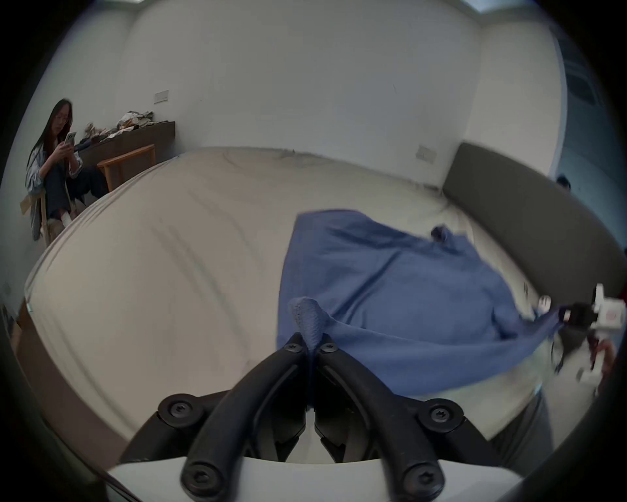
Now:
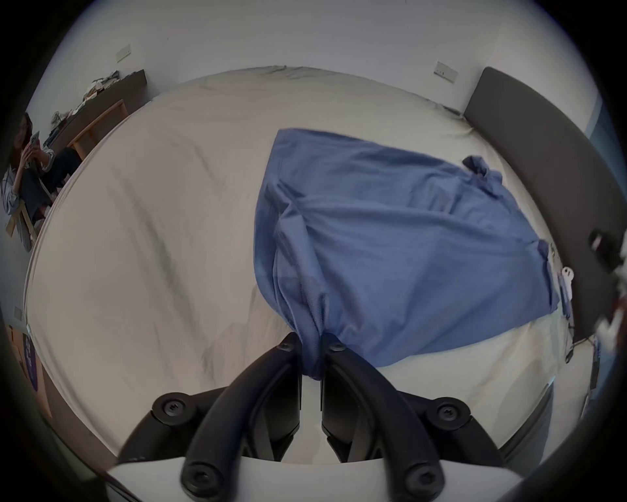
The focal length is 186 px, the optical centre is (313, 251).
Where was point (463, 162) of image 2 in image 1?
[431, 233]
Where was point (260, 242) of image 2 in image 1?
[287, 287]
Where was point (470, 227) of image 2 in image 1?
[427, 283]
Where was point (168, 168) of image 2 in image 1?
[213, 226]
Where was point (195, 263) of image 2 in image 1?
[242, 294]
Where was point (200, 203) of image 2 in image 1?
[244, 258]
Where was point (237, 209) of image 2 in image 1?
[270, 266]
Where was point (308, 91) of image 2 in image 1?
[314, 179]
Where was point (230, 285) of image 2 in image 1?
[267, 310]
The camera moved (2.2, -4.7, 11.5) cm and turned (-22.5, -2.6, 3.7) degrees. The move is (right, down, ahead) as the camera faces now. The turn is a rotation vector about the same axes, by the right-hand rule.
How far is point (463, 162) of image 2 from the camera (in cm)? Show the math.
Match in image 1: (431, 233)
Lens distortion: too large to triangulate
Depth ~ 35.0 cm
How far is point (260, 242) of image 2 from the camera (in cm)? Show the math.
Match in image 1: (287, 287)
Lens distortion: small
Corrected for the turn = (287, 287) rotated by (22.5, 2.6, -3.7) degrees = (296, 214)
Parallax in x = 296 - 260 = 36 px
Pixels from centre = 296 - 313 = -17 px
Depth = (focal length * move right - pixels from centre * move ahead) / parallax = (186 * 2.2 - (-17) * 11.5) / 36 = (409.2 - (-195.5)) / 36 = 604.7 / 36 = 16.8 cm
